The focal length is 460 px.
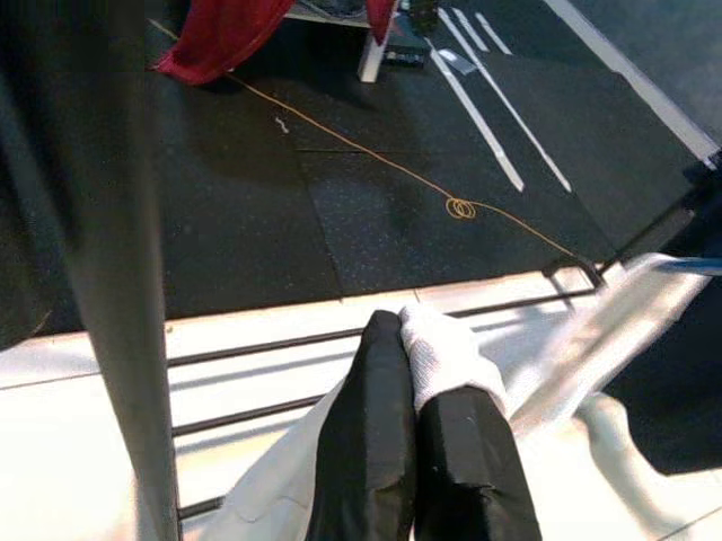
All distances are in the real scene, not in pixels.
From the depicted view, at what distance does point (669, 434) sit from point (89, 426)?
3.160 feet

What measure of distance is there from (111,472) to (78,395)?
5.26 inches

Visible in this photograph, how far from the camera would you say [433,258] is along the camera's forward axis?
3.660 feet

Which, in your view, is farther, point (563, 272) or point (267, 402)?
point (563, 272)

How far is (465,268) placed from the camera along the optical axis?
1135mm

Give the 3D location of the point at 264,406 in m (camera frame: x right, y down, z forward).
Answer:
(-0.188, 0.238, 0.799)

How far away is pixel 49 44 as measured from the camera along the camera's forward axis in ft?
0.251

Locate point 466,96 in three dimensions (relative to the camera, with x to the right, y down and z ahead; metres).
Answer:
(0.331, -0.611, 1.610)

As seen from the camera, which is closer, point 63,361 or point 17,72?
point 17,72

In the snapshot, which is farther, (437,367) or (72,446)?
(72,446)

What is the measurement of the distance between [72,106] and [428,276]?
39.95 inches

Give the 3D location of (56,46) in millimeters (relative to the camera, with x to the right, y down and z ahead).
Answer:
(-53, -38, 77)

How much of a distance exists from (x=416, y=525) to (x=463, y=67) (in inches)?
73.44

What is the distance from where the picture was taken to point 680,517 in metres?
0.938

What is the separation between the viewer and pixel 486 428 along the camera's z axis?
0.065 metres

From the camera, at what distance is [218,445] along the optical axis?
29.34 inches

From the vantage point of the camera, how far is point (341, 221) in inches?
42.49

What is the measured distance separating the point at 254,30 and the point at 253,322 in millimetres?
674

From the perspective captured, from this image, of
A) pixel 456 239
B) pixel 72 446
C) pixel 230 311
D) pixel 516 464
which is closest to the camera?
pixel 516 464

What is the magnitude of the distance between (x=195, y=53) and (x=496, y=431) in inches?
50.91

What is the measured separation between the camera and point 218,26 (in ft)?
3.488

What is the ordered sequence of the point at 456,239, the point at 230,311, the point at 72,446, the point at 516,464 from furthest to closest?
the point at 456,239 > the point at 230,311 > the point at 72,446 > the point at 516,464

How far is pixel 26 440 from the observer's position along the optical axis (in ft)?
2.186
